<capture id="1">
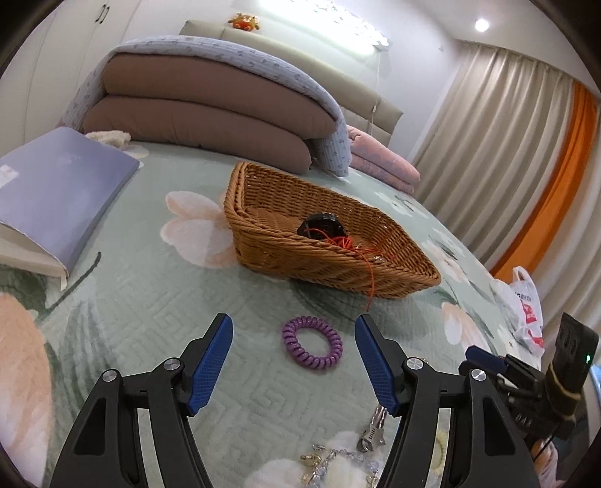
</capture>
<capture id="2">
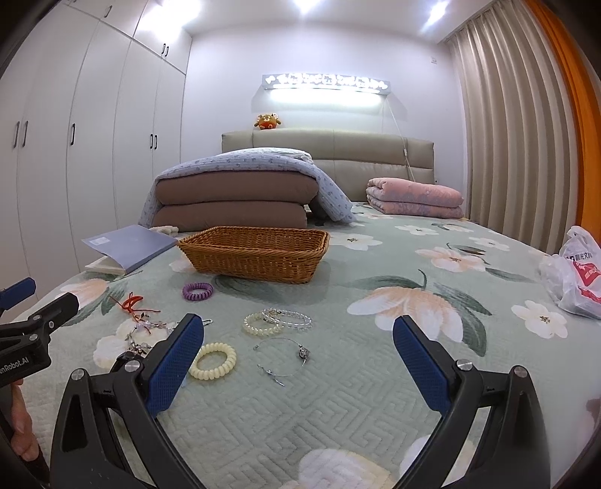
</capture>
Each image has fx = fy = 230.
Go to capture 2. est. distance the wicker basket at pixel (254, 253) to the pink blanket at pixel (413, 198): 122.2 cm
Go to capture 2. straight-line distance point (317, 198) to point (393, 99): 172.9 cm
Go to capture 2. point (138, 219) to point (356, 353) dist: 176.6 cm
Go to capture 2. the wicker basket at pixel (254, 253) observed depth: 36.7 cm
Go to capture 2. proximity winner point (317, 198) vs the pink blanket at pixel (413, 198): point (317, 198)
